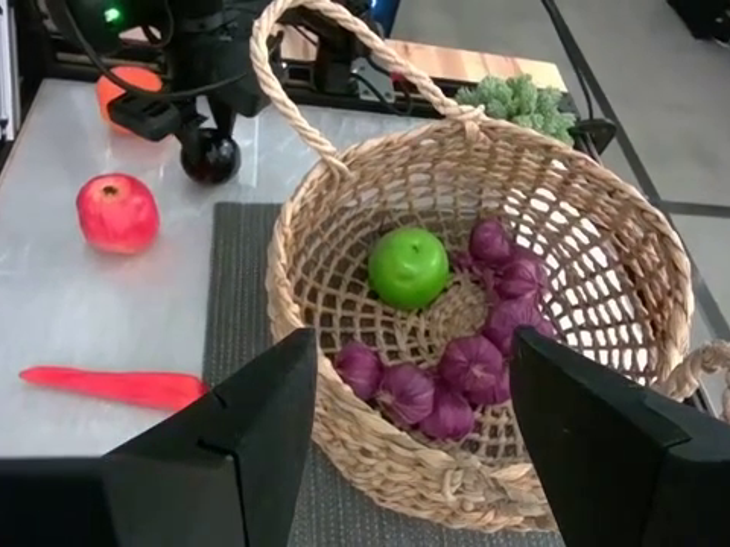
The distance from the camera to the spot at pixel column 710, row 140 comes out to 2571 mm.
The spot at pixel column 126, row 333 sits 456 mm from the camera.
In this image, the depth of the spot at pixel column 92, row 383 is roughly 420 mm.
